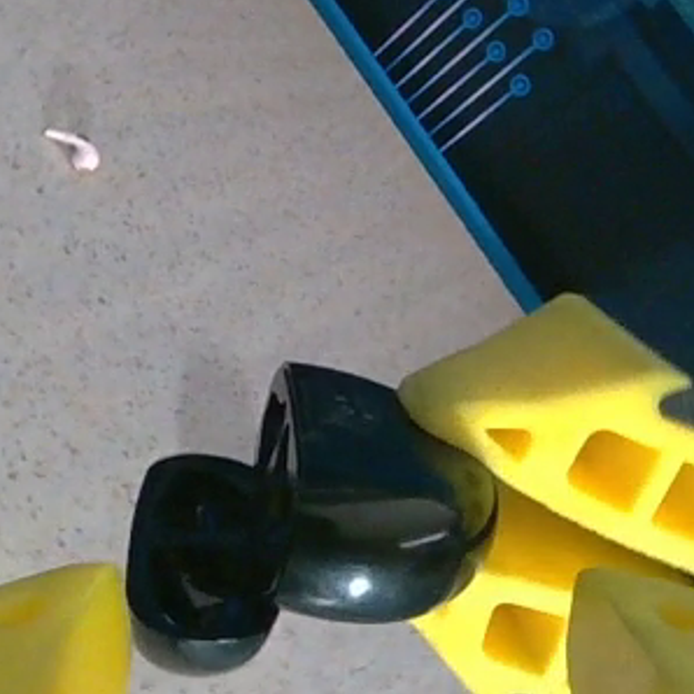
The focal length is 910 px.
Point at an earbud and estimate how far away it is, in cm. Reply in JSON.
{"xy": [359, 518], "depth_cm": 10.8}
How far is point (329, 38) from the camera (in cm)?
79.0
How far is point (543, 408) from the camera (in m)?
0.126
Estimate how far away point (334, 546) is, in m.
0.106
